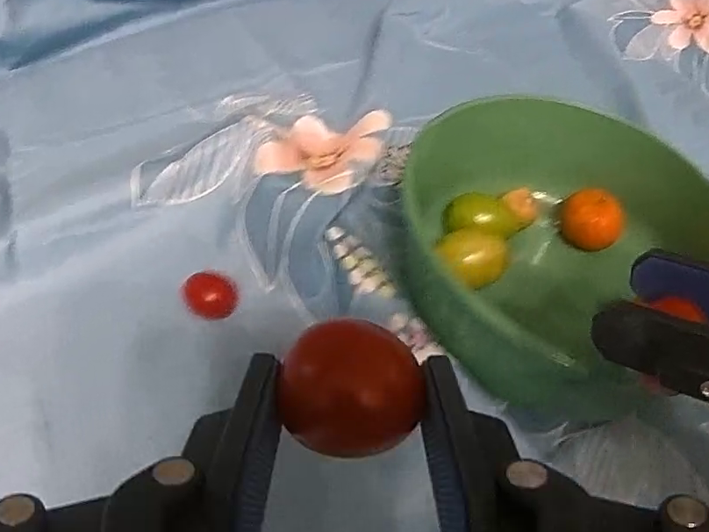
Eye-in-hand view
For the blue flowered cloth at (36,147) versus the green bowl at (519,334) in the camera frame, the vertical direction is up.
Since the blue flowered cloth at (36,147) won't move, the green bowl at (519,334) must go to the left in the image to meet it.
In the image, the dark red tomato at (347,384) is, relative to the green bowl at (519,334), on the left.
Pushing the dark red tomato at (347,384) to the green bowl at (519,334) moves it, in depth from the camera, farther
